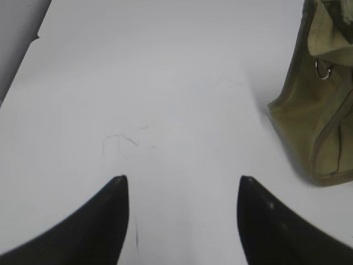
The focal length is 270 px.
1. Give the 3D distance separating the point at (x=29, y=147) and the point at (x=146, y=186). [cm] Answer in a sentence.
As the crow flies, the point at (x=29, y=147) to the point at (x=146, y=186) is 22.3 cm.
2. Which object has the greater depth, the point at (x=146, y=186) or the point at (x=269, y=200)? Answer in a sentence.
Of the two, the point at (x=146, y=186) and the point at (x=269, y=200), the farther is the point at (x=146, y=186).
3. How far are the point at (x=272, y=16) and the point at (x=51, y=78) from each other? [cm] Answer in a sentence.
The estimated distance from the point at (x=51, y=78) to the point at (x=272, y=16) is 55.2 cm.
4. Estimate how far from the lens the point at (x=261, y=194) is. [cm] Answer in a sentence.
The distance between the lens and the point at (x=261, y=194) is 9.9 cm.
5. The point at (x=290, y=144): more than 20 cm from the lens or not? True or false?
True
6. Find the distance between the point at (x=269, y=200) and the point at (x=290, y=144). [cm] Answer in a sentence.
The distance of the point at (x=269, y=200) from the point at (x=290, y=144) is about 34.8 cm.
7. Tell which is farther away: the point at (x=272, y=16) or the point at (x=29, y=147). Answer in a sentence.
Of the point at (x=272, y=16) and the point at (x=29, y=147), the one sitting further away is the point at (x=272, y=16).
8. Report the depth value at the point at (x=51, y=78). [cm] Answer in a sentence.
The range from the camera to the point at (x=51, y=78) is 59.1 cm.
